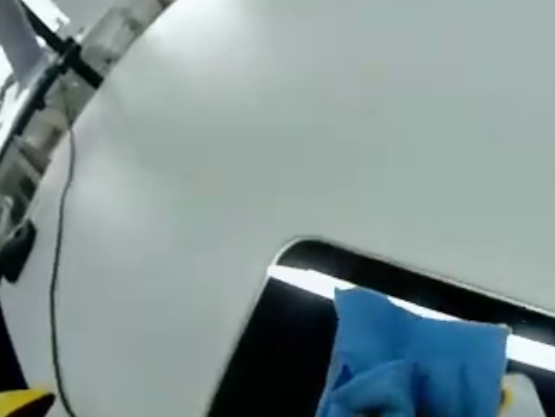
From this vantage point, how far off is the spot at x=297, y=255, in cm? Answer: Close to 17.4 cm.
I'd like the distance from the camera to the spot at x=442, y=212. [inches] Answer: 5.9 in.
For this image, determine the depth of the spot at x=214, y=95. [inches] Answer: 12.2 in.
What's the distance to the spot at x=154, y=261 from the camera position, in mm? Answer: Estimated at 242 mm.
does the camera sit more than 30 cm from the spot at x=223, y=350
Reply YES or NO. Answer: NO.
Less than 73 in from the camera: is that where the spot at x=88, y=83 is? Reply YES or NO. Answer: YES.
